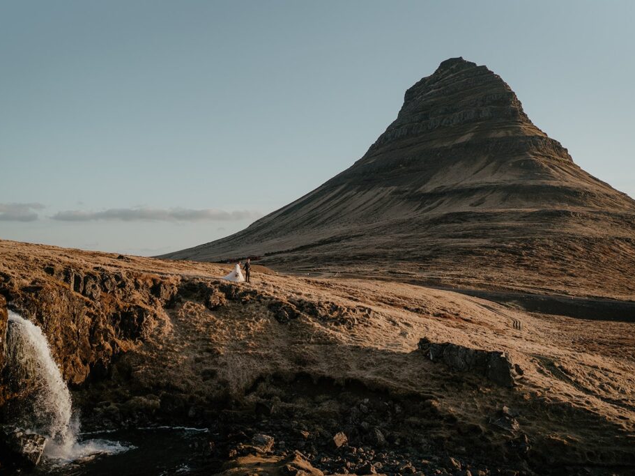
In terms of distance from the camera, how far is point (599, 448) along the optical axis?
19360 mm

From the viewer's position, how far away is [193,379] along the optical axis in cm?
2426

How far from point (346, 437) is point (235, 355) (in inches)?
314

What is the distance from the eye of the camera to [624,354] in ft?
113

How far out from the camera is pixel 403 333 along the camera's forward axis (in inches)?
1204

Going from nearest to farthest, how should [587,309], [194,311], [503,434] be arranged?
1. [503,434]
2. [194,311]
3. [587,309]

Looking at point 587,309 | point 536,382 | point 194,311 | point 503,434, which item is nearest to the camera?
point 503,434

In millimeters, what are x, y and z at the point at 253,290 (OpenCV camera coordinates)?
(-4129, 3370, 32265)

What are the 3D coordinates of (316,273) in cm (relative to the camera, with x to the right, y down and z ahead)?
(-23, 529, 7457)

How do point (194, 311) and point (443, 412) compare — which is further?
point (194, 311)

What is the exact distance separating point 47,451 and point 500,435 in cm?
1762

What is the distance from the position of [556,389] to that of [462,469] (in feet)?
25.8

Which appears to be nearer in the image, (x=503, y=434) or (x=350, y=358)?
(x=503, y=434)

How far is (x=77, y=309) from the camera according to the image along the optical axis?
80.5 feet

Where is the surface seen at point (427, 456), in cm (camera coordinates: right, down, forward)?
(420, 833, 1929)

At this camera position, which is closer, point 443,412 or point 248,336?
point 443,412

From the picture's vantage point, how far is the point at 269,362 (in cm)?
2566

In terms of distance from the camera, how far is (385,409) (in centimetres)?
2238

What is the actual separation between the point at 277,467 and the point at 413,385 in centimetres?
878

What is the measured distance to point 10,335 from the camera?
20.7m

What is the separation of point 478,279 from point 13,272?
60.1m

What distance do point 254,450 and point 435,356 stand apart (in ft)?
35.7

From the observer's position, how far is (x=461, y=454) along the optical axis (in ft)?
63.7
